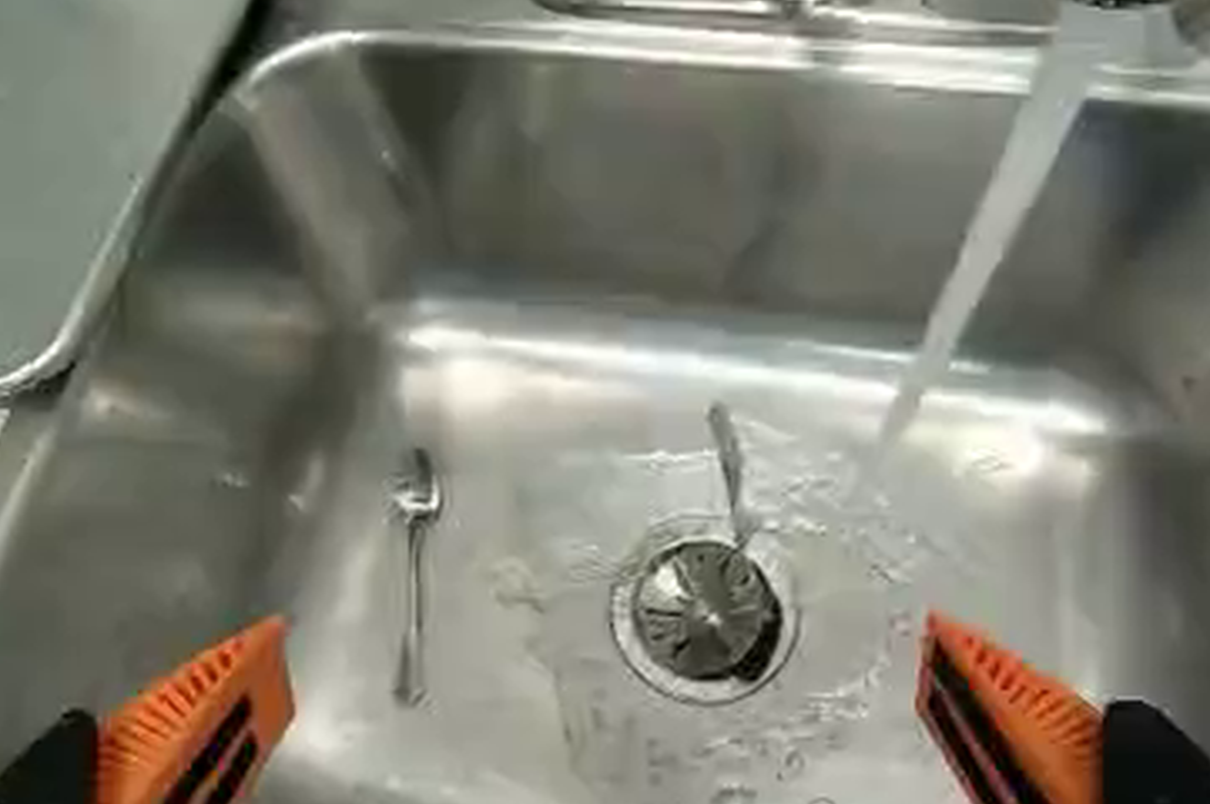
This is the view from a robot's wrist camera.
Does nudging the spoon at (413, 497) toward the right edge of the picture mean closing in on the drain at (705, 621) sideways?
Yes.
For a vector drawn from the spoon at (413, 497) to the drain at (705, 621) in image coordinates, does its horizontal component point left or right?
Right.
